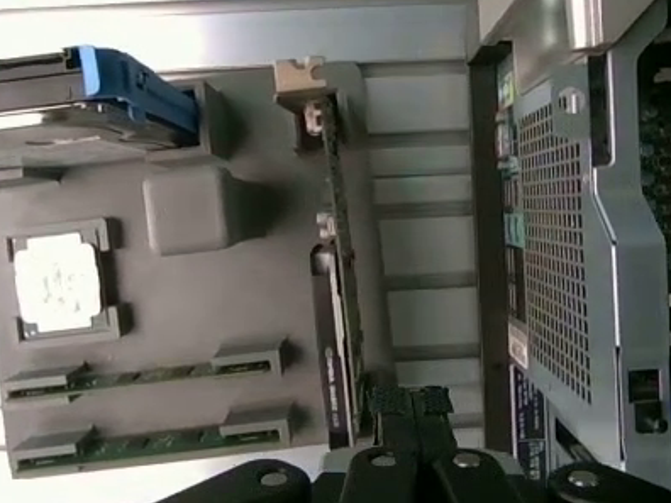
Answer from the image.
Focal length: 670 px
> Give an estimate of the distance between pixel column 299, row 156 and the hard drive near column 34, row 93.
16.3 cm
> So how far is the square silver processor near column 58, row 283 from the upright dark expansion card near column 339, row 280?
16.0 cm
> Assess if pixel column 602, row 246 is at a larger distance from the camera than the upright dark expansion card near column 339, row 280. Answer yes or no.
no
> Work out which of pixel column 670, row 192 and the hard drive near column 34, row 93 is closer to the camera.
the hard drive near column 34, row 93
